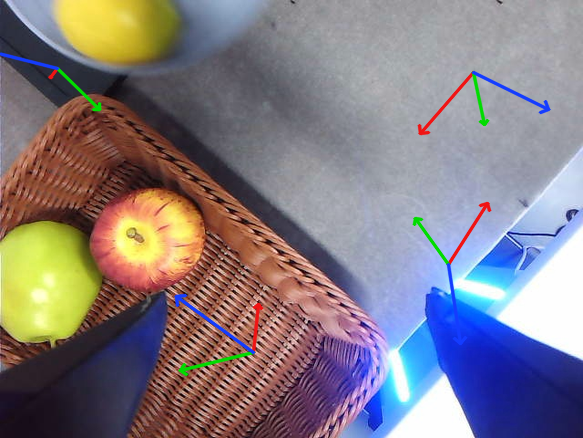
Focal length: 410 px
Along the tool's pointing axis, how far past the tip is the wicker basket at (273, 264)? 15.5 centimetres from the fingertips.
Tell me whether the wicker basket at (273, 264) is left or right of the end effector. Pretty sure it's left.
